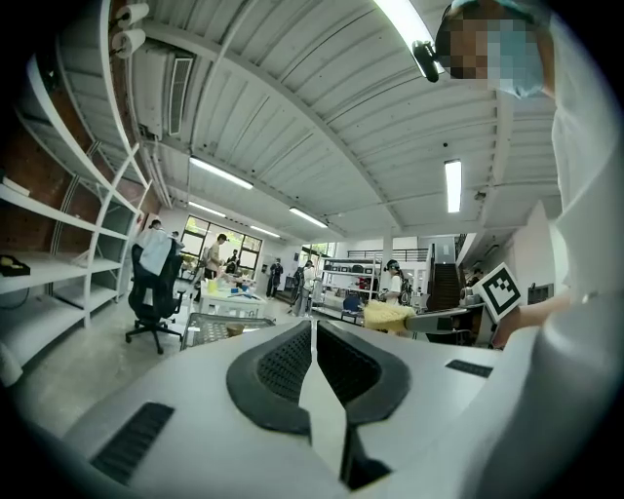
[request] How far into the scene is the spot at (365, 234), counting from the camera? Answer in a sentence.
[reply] The estimated depth of the spot at (365, 234) from the camera is 177.0 in.
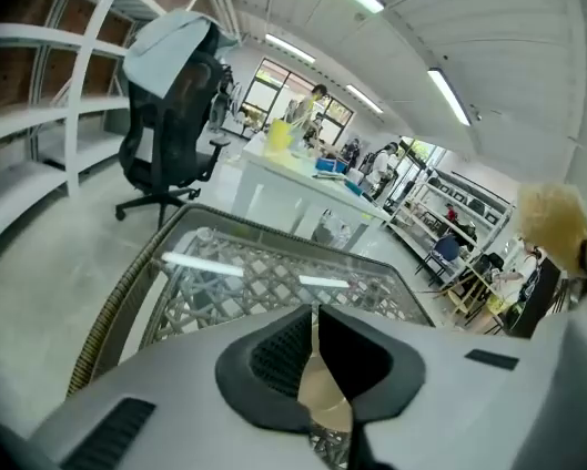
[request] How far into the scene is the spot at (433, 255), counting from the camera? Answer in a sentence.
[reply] The estimated depth of the spot at (433, 255) from the camera is 85.2 in.
